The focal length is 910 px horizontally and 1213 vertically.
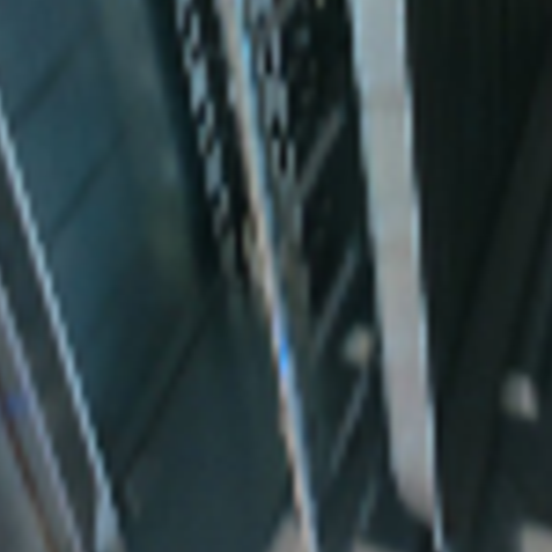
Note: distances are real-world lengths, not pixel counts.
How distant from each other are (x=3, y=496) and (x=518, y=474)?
0.125 m

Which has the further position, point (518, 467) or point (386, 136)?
point (518, 467)

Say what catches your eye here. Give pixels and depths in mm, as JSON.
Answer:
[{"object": "glassy dark panel", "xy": [55, 158], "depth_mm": 214}]

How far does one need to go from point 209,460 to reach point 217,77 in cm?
8.3

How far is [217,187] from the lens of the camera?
280 mm

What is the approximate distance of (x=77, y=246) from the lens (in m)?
0.225

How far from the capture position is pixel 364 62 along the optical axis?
0.155 metres

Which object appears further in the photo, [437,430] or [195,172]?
[195,172]

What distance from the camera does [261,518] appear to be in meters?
0.240

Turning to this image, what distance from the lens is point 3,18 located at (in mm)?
194

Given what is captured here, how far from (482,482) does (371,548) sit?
0.031 metres

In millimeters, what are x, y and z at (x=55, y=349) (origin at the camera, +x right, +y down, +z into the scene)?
(-51, 13, 217)

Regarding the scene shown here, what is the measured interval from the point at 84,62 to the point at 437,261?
0.093 meters

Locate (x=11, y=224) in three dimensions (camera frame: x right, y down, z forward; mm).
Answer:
(-56, -8, 197)

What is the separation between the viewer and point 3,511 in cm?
21.4

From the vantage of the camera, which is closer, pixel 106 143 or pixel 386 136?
pixel 386 136

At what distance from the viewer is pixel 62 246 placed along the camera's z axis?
0.219 m

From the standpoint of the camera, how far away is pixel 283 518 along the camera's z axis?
0.784ft
